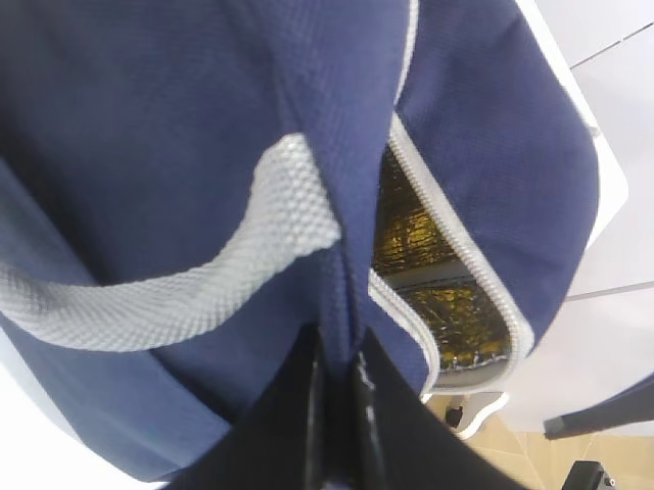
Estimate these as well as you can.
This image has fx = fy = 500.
EE vertical move in image to aim at the grey handle seen at (205, 296) - up
the grey handle seen at (205, 296) offset from gripper (L/R) - left by 1.0in
